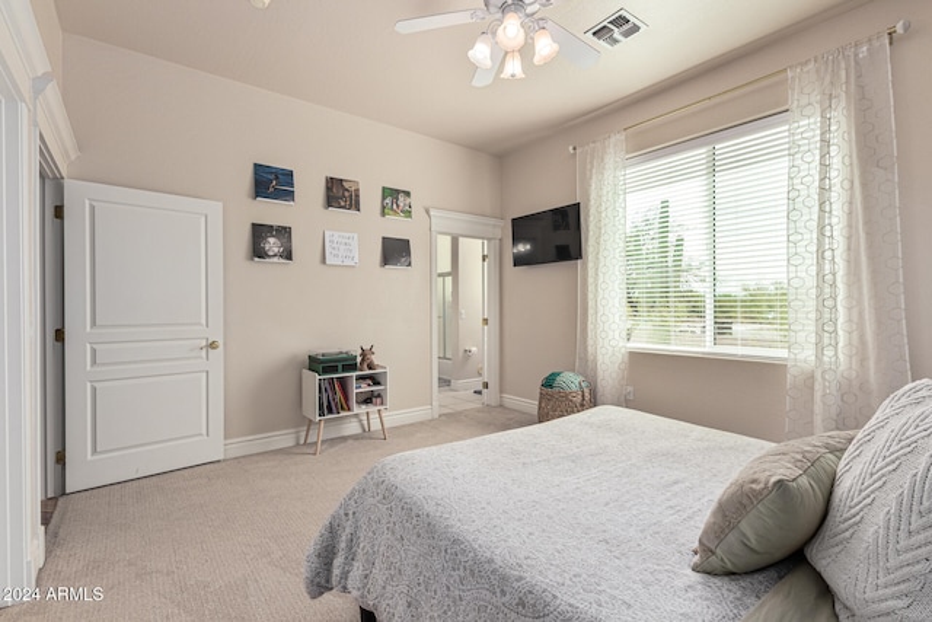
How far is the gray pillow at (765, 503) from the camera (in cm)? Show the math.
Endpoints: (692, 568), (857, 431)
Actual size ≈ 44.6 cm
Apparent size = sqrt((857 - 692)^2 + (568 - 431)^2) = 214 px
Focal length ≈ 450 px
Depth = focal length * actual size / apparent size = 450 * 44.6 / 214 = 93.8 cm
